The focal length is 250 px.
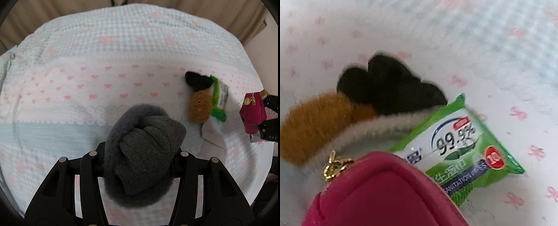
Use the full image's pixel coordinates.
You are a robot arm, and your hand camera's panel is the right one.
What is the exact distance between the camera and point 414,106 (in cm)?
18.4

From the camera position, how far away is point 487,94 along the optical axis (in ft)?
0.742

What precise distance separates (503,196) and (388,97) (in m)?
0.117

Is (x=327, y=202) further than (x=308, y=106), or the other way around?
(x=308, y=106)

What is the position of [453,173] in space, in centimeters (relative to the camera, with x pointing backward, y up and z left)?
(-15.9, -3.9, -2.3)

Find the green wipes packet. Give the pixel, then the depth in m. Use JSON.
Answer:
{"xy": [460, 154], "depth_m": 0.163}

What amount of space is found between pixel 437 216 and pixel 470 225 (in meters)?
0.110

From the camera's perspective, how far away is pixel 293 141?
0.156 meters

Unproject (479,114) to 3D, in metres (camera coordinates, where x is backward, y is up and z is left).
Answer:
(-0.216, 0.000, -0.052)

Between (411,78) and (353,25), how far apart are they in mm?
122

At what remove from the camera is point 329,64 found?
0.793ft

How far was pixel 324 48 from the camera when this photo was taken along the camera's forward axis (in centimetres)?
25.3

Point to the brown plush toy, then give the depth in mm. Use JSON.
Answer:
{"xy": [310, 128], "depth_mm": 159}

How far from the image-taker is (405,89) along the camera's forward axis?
190 mm

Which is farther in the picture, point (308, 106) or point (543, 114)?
point (543, 114)

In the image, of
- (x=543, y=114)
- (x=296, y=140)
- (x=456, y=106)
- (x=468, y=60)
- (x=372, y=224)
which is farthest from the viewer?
(x=468, y=60)

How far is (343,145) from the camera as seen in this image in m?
0.163

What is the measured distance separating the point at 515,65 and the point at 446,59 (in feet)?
0.231

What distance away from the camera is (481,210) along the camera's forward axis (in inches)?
6.94
